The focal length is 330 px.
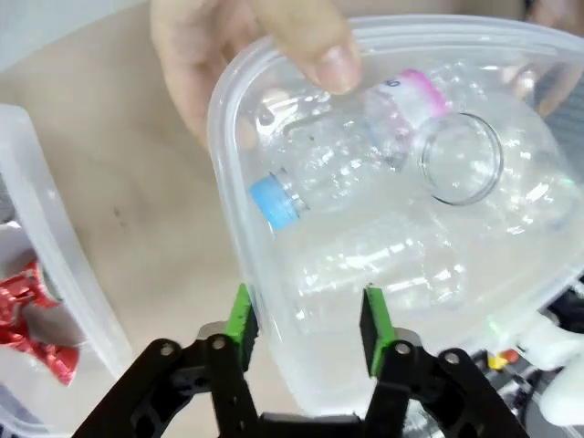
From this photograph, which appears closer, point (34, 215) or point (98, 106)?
point (34, 215)

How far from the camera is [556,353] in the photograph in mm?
534

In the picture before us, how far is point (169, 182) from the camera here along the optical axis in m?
0.286

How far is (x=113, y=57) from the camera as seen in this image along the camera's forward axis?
0.747ft

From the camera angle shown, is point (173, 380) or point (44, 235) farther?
point (44, 235)

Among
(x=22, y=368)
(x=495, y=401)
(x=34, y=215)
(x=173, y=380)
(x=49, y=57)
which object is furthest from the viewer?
(x=22, y=368)

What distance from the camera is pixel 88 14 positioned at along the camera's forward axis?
0.669 ft

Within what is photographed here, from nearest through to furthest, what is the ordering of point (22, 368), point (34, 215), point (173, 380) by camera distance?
1. point (173, 380)
2. point (34, 215)
3. point (22, 368)

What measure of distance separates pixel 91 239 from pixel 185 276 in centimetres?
10.4

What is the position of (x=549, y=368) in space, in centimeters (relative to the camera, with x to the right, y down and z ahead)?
(60.0, 33.6, 54.6)

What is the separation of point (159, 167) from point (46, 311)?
21.9cm

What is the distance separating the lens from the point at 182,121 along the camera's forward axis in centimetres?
26.9

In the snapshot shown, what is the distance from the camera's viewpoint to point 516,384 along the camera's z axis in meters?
0.853

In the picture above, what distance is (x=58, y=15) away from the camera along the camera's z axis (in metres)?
0.194

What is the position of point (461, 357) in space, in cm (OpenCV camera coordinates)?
(5.9, 4.6, 9.8)

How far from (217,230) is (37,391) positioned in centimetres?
37.1

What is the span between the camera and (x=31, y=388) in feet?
1.051

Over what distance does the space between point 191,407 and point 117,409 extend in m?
0.402

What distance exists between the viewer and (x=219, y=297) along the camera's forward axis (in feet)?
1.141

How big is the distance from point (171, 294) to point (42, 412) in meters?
0.336

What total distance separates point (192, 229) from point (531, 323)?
77.2cm

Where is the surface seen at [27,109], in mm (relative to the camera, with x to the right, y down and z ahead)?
(-238, -103, 217)

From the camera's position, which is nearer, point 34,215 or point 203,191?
point 34,215
